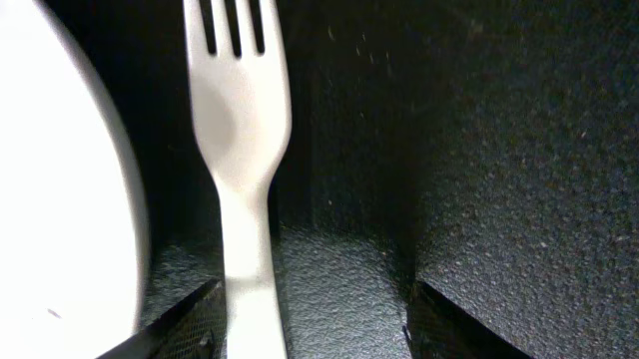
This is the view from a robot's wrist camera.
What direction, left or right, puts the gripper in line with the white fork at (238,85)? left
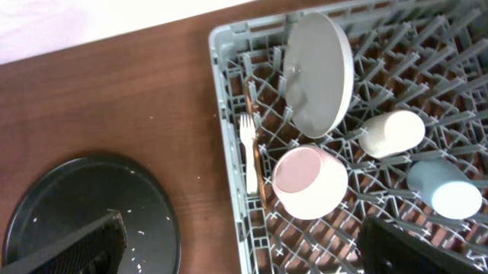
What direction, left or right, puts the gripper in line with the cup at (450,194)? right
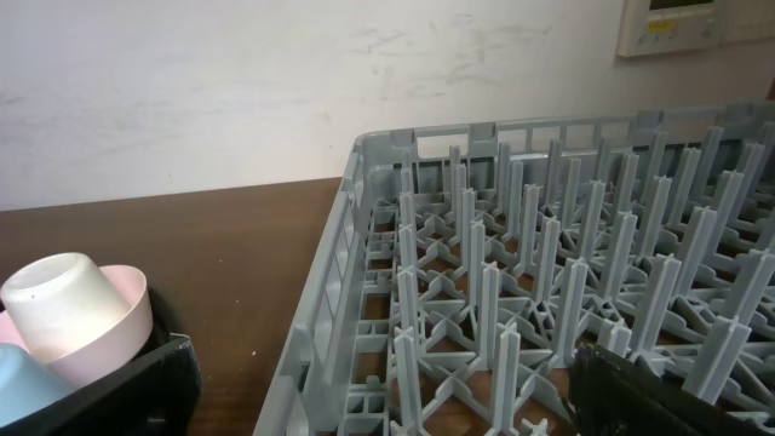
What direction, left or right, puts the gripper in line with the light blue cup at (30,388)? left
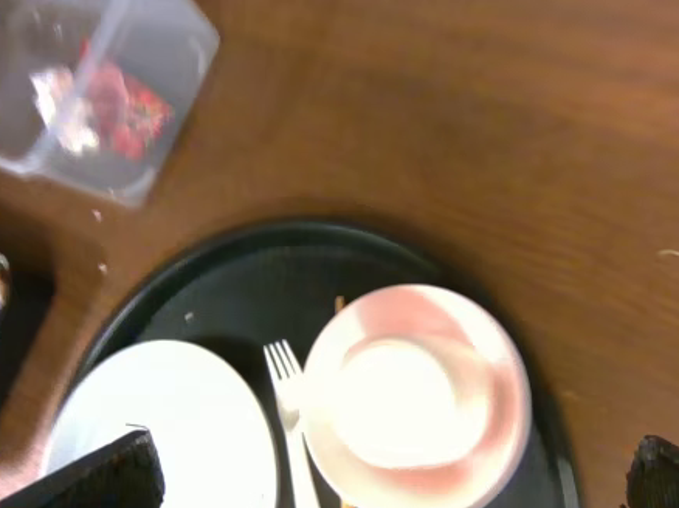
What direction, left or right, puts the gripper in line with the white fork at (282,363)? left
